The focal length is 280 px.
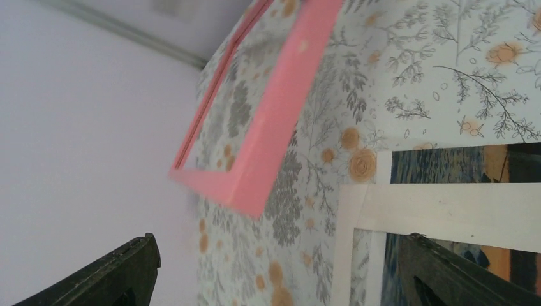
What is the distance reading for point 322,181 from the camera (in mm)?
367

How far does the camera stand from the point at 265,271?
0.416 m

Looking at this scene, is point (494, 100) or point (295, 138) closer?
point (494, 100)

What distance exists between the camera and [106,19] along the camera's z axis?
2.287 ft

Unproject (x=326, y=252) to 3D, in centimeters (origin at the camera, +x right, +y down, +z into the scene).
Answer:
(6.7, 12.3, 33.6)

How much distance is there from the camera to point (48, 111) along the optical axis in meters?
0.539

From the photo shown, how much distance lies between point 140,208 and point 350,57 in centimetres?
49.3

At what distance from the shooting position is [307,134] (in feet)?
1.340

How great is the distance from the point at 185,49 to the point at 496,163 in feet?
2.632

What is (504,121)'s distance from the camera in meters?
0.226

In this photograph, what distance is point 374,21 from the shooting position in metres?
0.354

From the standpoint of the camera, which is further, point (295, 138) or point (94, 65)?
point (94, 65)

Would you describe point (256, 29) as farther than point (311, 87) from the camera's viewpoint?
Yes

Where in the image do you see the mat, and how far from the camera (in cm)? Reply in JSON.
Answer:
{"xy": [447, 210], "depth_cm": 24.4}

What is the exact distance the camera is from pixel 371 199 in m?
0.303

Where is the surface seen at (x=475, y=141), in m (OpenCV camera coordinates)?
(0.179, -0.009, 0.239)

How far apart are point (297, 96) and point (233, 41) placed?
54.8 cm
